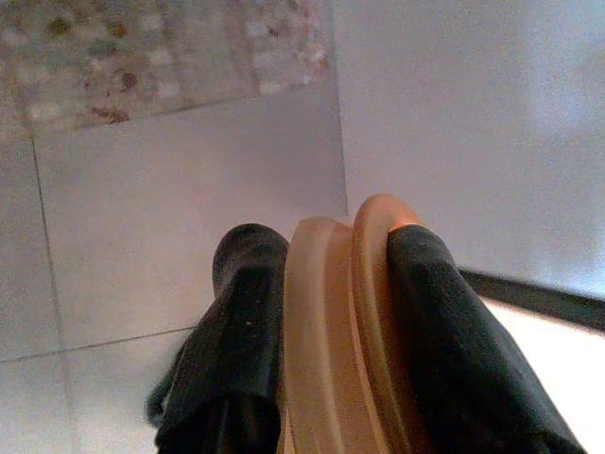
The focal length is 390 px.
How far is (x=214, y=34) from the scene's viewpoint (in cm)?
63.1

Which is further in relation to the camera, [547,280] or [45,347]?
[45,347]

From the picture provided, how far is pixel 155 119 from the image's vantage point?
61.9cm

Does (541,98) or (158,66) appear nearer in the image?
(541,98)

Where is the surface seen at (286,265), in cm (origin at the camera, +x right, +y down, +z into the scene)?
(-0.4, 0.7, 7.9)

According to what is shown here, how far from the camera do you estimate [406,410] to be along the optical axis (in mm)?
60

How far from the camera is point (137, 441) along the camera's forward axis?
64.0cm

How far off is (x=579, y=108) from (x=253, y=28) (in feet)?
1.71

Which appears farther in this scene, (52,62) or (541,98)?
(52,62)

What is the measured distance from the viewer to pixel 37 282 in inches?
23.10

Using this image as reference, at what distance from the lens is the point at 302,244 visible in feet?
0.28

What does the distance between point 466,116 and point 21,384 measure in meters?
0.73

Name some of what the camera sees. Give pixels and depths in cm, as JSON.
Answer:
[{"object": "round orange container", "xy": [327, 321], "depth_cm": 6.8}]

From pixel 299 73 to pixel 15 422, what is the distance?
72.2 centimetres

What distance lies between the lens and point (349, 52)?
64.9 centimetres

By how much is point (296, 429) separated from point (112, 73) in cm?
67.8

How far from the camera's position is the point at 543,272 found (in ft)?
1.19

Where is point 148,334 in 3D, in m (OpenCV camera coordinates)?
(-0.264, 0.174, 0.634)
